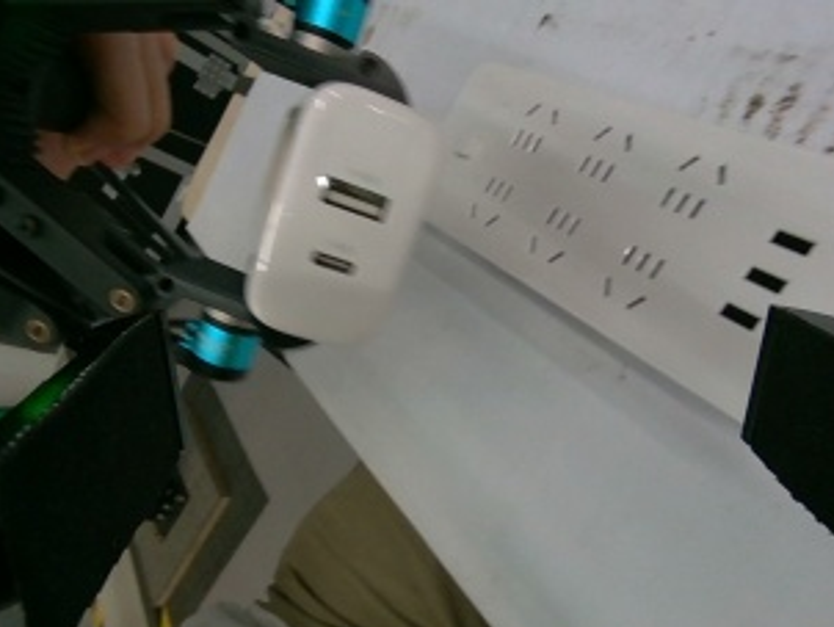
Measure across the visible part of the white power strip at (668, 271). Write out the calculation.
Physical span ~ 8.9 cm
Edge pixels: (643, 360), (710, 129)
Span in the image = sqrt((710 - 643)**2 + (360 - 129)**2) = 241 px
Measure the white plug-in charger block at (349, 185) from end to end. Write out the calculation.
Physical span ~ 5.0 cm
Edge pixels: (307, 338), (376, 94)
Span in the image = sqrt((376 - 307)**2 + (338 - 94)**2) = 254 px
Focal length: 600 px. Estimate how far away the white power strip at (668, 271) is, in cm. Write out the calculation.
Distance = focal length * physical span / span in the image = 600 * 8.9 / 241 = 22.2 cm
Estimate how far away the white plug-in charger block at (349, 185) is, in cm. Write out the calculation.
Distance = focal length * physical span / span in the image = 600 * 5.0 / 254 = 11.8 cm
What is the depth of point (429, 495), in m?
0.301
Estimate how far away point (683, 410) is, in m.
0.228
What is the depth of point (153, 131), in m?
0.194
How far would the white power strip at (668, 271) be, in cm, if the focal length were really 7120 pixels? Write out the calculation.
Distance = focal length * physical span / span in the image = 7120 * 8.9 / 241 = 262.9 cm
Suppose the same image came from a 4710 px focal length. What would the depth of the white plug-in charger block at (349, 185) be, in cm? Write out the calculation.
Distance = focal length * physical span / span in the image = 4710 * 5.0 / 254 = 92.7 cm
